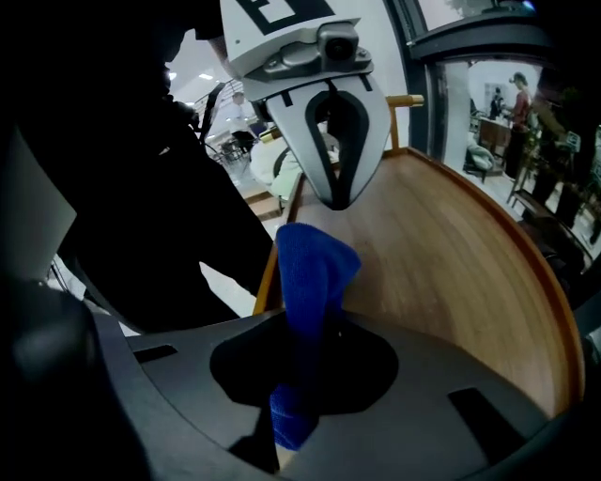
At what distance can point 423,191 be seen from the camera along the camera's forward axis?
175 millimetres

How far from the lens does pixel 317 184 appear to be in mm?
105

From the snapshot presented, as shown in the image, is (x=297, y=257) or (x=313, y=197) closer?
(x=297, y=257)

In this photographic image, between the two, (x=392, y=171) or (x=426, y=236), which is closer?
(x=426, y=236)

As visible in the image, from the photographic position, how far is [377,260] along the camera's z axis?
134 millimetres

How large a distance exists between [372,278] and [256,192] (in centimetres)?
182.5

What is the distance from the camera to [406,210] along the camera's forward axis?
0.540ft

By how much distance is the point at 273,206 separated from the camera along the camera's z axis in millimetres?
1492

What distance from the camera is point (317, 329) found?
82 millimetres

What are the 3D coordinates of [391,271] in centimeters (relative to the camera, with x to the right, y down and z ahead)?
(8.0, 3.1, 12.1)

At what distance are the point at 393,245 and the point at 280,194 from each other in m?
0.85

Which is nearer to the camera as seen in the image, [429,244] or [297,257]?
[297,257]

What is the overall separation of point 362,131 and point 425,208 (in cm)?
14.1

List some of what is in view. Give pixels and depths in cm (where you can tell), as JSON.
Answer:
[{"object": "table", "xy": [441, 253]}, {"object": "blue cloth", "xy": [310, 272], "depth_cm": 9.7}]

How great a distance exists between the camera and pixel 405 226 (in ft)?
0.49

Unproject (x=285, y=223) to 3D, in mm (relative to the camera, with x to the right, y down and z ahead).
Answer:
(-32, -24, 208)

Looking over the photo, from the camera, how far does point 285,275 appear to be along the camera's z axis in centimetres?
10.0

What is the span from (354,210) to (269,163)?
1131mm
